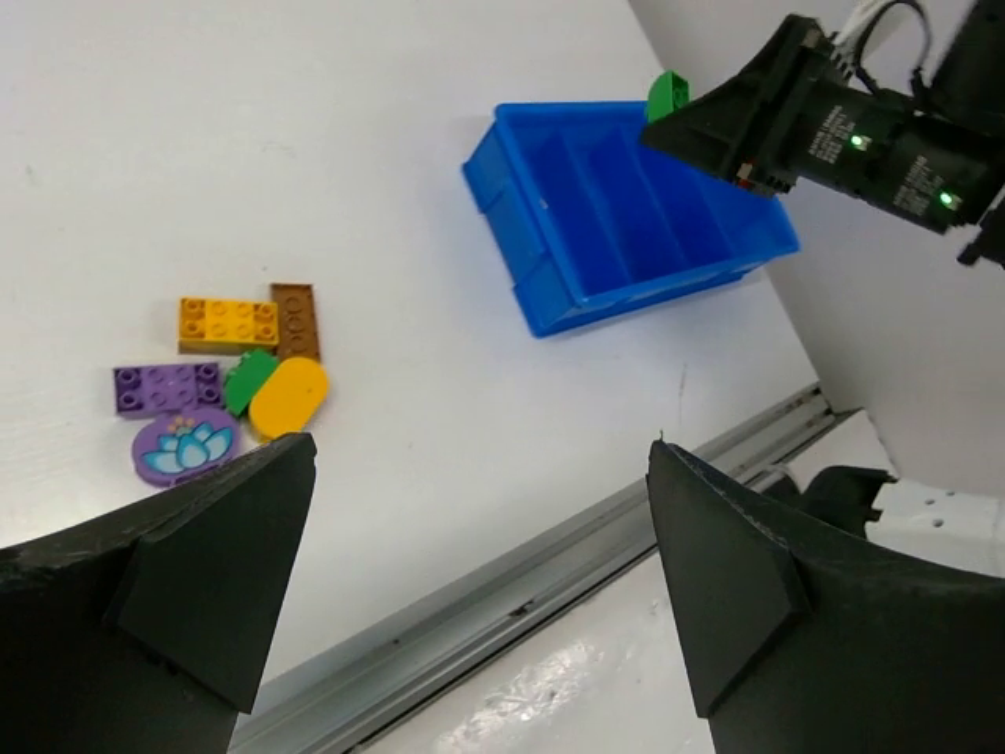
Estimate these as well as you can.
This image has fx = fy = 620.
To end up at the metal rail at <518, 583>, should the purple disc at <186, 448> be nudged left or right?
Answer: Right.
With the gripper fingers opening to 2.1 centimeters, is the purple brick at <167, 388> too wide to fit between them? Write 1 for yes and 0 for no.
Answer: 1
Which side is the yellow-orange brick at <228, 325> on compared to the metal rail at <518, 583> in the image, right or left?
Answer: Left.
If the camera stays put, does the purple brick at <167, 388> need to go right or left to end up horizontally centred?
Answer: Right.
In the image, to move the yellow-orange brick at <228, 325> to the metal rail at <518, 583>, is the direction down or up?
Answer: Down.
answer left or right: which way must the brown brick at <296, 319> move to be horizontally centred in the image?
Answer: Right.
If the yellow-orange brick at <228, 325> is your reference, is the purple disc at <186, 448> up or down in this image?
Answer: Down.
